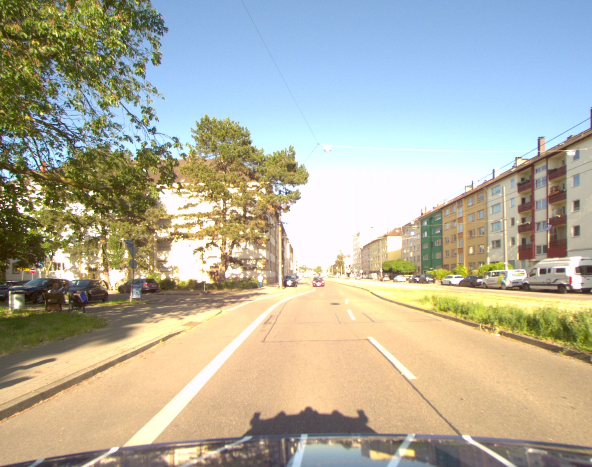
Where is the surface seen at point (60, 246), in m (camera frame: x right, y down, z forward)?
(-29.35, 1.85, 40.46)

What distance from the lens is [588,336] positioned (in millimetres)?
5218

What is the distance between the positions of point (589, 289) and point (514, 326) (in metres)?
22.9

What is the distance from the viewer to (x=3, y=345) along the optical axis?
6848mm

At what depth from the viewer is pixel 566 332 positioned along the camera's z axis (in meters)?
5.91

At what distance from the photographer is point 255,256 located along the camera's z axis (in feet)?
153

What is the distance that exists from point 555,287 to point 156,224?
4415 cm

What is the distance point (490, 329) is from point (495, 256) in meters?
47.9

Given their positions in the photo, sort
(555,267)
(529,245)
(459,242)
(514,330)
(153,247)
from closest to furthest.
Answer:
(514,330), (555,267), (529,245), (153,247), (459,242)

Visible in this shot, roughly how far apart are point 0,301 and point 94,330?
18187 mm

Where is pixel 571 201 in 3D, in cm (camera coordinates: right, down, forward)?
(3029, -339, 3467)

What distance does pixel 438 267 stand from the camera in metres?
68.8

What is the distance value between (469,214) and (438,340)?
56792 mm

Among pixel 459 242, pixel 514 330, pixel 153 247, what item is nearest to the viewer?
pixel 514 330

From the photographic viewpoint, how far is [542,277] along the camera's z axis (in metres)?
25.7

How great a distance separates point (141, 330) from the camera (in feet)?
31.1

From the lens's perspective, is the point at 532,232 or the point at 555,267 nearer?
the point at 555,267

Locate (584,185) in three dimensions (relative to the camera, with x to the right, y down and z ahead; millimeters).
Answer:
(30209, -4895, 33200)

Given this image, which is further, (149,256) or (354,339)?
(149,256)

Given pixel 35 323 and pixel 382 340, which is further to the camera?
pixel 35 323

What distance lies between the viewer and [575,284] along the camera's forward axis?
22608 mm

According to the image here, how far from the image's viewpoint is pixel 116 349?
6.86 m

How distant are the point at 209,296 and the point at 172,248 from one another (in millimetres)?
25142
